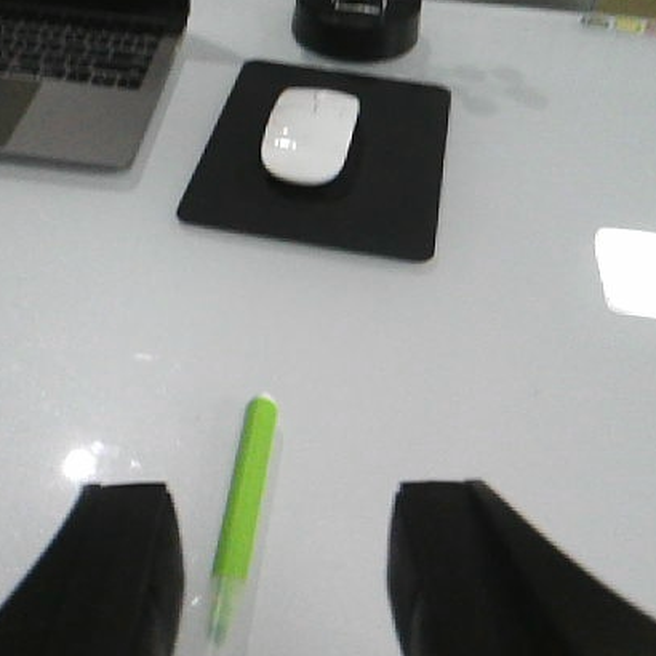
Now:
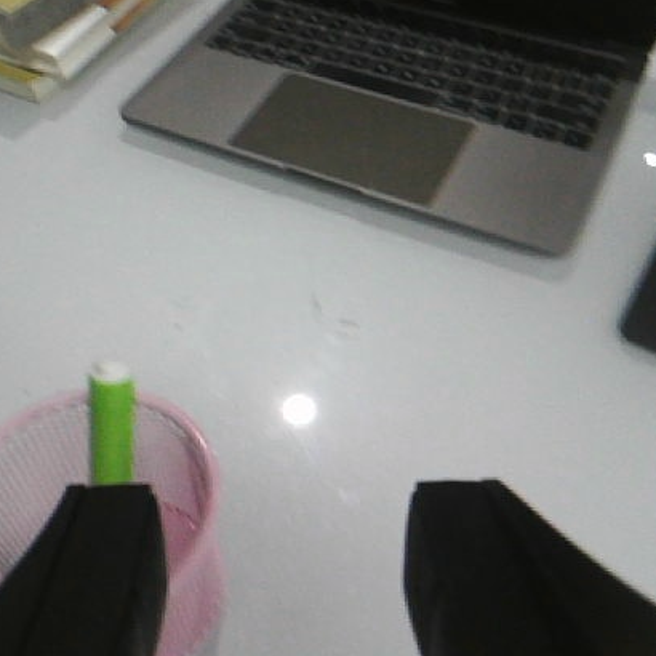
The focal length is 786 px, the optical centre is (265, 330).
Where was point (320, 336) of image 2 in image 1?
out of view
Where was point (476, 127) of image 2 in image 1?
[41, 84]
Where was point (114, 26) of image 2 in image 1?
out of view
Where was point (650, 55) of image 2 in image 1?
[187, 16]
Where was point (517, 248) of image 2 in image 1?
[88, 170]
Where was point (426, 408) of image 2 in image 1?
[13, 301]
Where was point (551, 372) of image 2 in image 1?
[120, 254]
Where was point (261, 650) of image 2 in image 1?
out of view
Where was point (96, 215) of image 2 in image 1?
out of view
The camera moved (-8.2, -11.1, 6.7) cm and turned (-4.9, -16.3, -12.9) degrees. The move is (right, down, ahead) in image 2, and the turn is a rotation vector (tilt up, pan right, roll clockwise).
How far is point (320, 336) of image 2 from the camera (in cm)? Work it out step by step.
Same point in image 1: out of view, so can't triangulate
Depth by eye ~ 42.1 cm
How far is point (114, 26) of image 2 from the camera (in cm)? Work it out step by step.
Same point in image 1: out of view, so can't triangulate
Depth by eye ~ 56.6 cm
